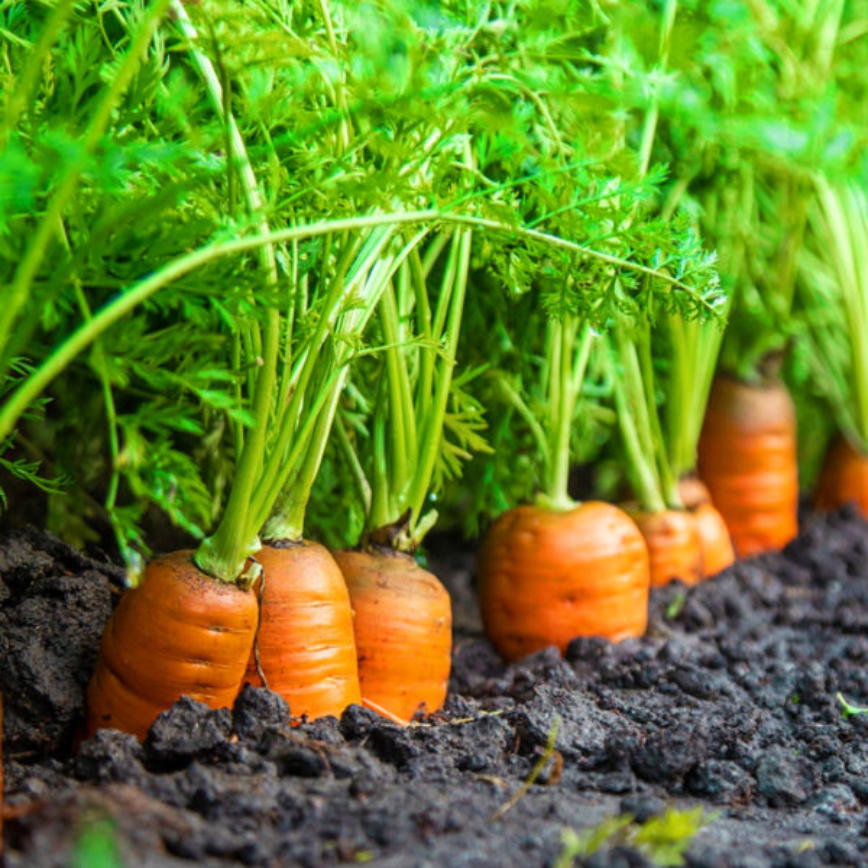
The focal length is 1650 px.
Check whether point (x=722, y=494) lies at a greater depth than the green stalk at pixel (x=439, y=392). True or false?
true

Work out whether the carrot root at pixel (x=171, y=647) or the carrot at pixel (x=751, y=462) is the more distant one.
carrot

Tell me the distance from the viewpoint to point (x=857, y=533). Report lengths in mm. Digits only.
731

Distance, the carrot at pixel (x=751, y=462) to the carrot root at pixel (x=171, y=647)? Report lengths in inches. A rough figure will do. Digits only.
14

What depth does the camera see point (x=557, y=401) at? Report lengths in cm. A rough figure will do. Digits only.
58

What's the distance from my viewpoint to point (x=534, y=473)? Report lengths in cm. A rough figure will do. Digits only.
60

